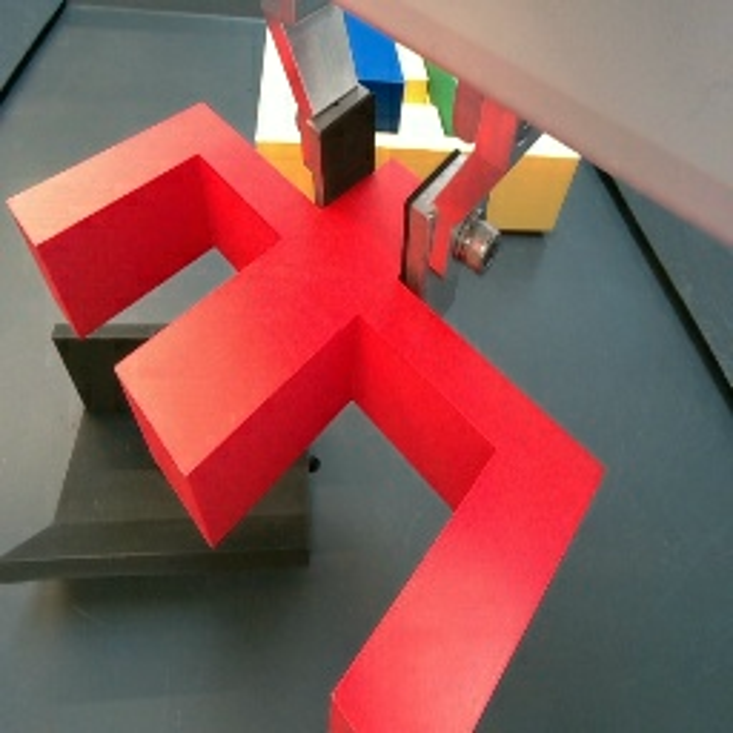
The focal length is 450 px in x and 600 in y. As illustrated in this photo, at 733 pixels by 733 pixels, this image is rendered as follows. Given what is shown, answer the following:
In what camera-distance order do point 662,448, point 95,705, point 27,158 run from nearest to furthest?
1. point 95,705
2. point 662,448
3. point 27,158

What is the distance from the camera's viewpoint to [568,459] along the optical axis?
10.7cm

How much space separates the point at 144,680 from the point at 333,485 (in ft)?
0.347

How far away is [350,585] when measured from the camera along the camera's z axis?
213 millimetres

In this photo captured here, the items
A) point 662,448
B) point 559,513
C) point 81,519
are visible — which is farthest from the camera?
point 662,448

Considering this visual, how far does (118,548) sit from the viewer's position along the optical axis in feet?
0.589

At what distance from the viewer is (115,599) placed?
0.656 feet

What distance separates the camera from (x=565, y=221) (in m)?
0.373

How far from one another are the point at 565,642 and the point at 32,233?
0.245m

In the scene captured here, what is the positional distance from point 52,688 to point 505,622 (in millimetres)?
191

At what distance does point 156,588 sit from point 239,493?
0.117 m

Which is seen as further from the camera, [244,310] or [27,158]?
[27,158]

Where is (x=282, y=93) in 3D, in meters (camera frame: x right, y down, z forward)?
(-0.056, -0.151, 0.327)

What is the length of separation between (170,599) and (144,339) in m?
0.092

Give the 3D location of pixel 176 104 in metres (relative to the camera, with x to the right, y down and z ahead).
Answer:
(-0.169, -0.182, 0.410)

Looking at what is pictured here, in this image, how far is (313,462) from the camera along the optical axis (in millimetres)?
241

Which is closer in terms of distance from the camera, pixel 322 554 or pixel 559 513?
pixel 559 513

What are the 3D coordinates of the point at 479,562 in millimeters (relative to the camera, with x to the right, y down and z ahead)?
(25, 31, 93)

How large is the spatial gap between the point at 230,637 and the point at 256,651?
1.3 cm

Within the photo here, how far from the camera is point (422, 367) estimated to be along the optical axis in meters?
0.117

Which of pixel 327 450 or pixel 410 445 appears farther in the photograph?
pixel 327 450

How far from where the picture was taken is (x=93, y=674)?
0.185 metres

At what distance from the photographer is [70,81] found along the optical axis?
0.412 metres
